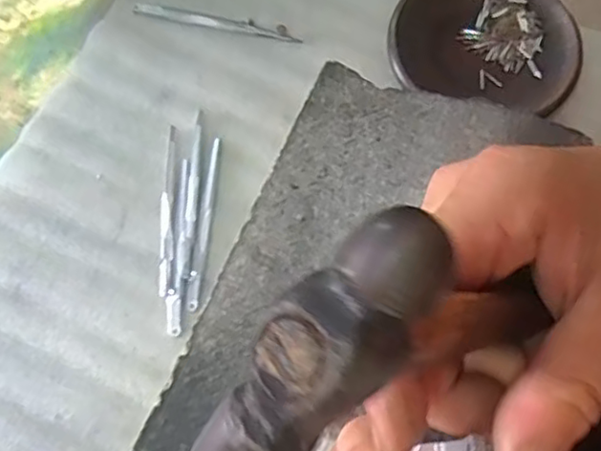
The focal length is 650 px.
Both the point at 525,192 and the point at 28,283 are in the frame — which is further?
the point at 28,283

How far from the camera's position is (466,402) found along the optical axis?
171 mm

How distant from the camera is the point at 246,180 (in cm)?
37.8

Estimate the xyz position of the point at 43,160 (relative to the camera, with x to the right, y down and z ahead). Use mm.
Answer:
(-149, -38, 377)

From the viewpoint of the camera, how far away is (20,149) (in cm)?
37.9

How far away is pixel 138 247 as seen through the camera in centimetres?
35.9

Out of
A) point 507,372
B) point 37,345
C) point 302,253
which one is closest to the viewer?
point 507,372

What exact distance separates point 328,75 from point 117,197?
13.9 centimetres

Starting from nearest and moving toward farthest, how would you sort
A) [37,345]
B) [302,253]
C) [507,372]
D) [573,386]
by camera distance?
[573,386] → [507,372] → [302,253] → [37,345]

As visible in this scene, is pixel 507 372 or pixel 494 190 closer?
pixel 494 190

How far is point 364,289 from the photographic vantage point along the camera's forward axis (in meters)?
0.099

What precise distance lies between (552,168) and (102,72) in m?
0.312

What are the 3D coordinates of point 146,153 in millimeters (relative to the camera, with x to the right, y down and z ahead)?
(-90, -42, 380)

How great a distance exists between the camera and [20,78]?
40.1cm

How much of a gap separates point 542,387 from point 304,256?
6.38 inches

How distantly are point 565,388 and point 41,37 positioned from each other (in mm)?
380

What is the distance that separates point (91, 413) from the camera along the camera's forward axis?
331mm

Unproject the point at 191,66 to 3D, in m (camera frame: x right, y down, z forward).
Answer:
(-0.068, -0.099, 0.402)

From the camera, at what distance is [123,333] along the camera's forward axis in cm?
34.3

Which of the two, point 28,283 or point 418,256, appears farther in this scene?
point 28,283

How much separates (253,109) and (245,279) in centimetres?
13.2

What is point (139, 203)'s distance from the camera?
0.369 metres

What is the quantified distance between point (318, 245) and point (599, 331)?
162 millimetres
